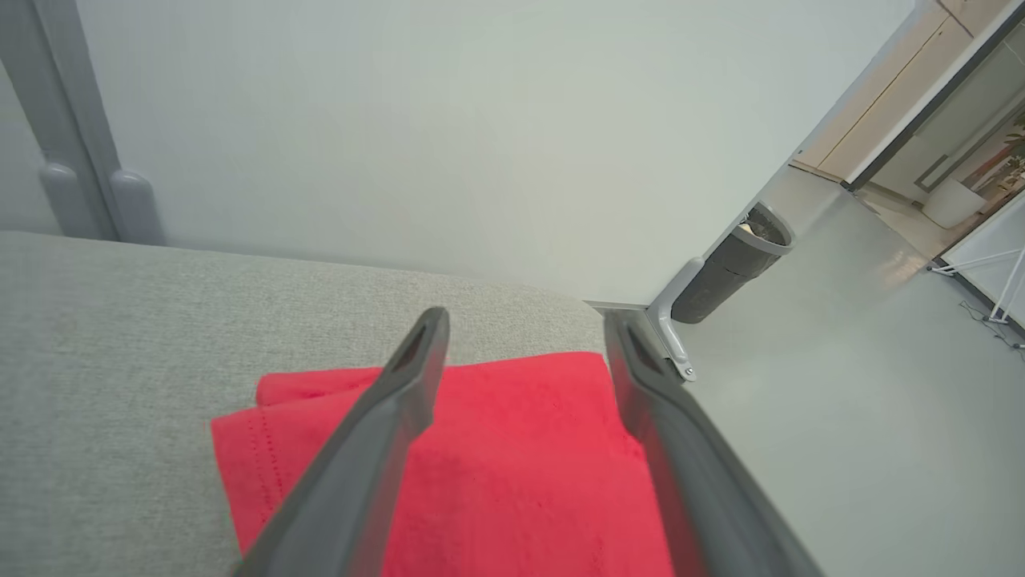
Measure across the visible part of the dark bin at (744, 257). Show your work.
Real size: about 36.0 cm
Endpoints: (686, 322), (780, 219)
Apparent size = sqrt((780 - 686)^2 + (322 - 219)^2) = 139 px
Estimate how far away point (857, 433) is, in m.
1.103
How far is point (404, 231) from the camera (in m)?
0.611
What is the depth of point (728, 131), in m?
0.616
